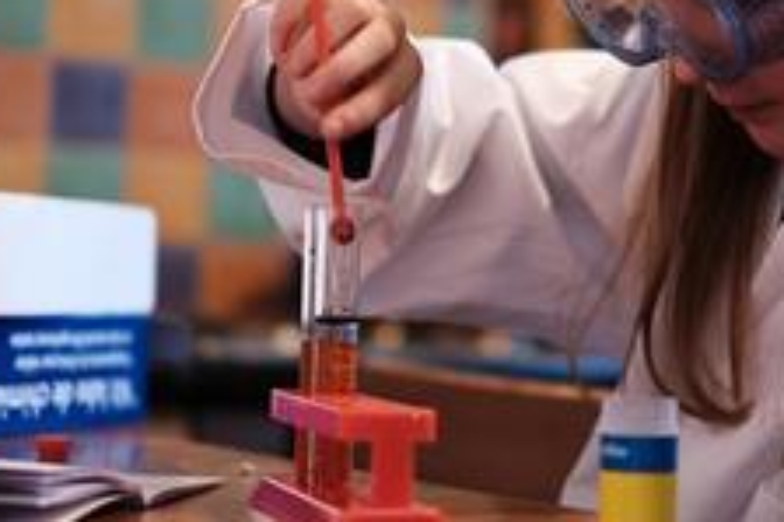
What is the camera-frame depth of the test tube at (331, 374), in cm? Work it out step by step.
Opposite edges: (327, 213), (318, 500)
Real span across the line of sight ≈ 16.2 cm
Span in pixels = √((327 - 318)² + (500 - 213)²) = 287 px
Focal length ≈ 2330 px
Distance from the camera = focal length × real span / span in pixels = 2330 × 16.2 / 287 = 131.5 cm
